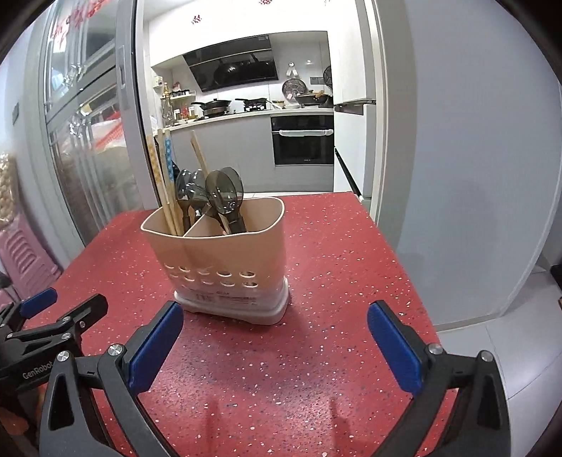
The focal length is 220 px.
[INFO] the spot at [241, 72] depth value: 1.87m
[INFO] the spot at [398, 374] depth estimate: 0.07m
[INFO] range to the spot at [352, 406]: 0.15m
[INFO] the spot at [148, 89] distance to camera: 1.70m
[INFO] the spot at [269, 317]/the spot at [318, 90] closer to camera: The spot at [269, 317]
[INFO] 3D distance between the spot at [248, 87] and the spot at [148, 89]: 1.12m
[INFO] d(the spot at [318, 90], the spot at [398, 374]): 2.41m
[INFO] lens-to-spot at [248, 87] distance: 1.98m
